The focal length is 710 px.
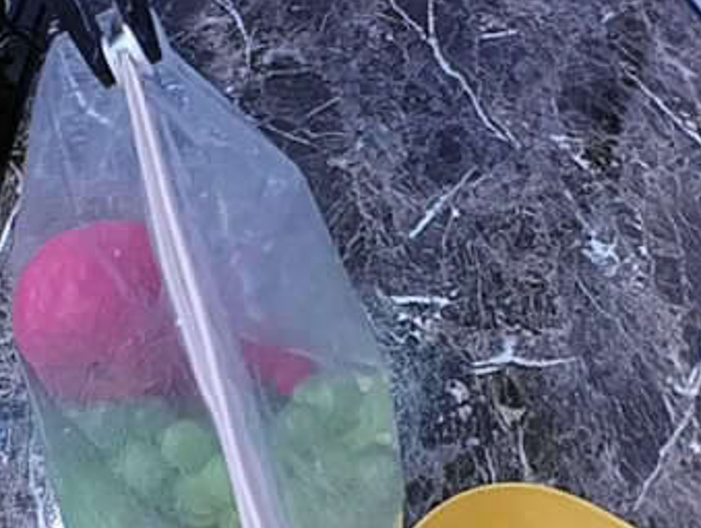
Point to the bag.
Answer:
[288,243]

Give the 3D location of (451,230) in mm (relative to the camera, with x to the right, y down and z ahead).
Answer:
(73, -24, 510)

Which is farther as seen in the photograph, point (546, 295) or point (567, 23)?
point (567, 23)

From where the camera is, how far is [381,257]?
0.49 meters

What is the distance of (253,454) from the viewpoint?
4.16 inches

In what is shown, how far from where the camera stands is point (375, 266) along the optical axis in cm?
49.0

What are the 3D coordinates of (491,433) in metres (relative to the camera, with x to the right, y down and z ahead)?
(0.086, 0.102, 0.417)

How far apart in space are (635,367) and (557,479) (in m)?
0.10

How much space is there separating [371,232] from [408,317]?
0.07 meters

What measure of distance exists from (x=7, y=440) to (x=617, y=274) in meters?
0.43

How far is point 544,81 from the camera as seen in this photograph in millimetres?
614

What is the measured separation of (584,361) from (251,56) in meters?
0.40

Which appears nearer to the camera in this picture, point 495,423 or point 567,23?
point 495,423

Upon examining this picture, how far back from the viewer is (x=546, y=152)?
560mm

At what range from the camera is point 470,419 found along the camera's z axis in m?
0.42

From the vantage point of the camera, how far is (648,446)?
41.0cm

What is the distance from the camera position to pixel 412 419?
1.386 ft

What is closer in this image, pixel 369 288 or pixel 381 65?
pixel 369 288
